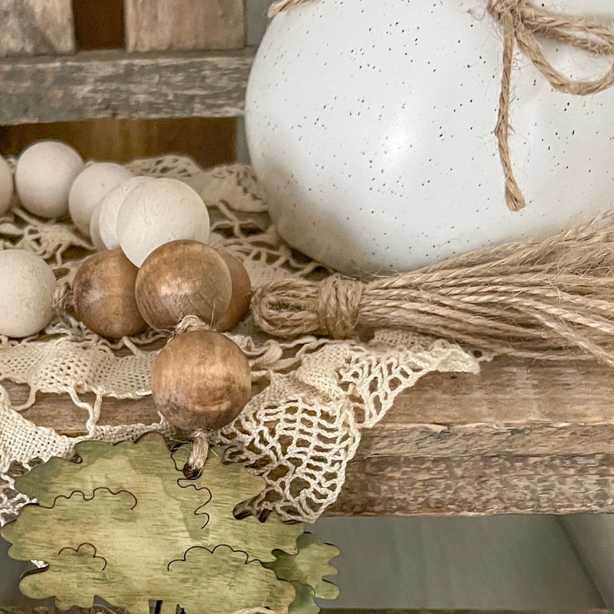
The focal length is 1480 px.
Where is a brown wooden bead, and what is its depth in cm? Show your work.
Position in the image: (201, 381)
Opposite edges: (184, 430), (216, 333)
Apparent span = √((216 - 184)² + (430 - 333)²) = 102 px
True span ≈ 2.8 cm
Depth = focal length × true span / apparent span = 1480 × 2.8 / 102 = 40.6 cm
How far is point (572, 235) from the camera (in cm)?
45.4
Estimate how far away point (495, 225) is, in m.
0.458
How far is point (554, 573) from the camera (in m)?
0.604
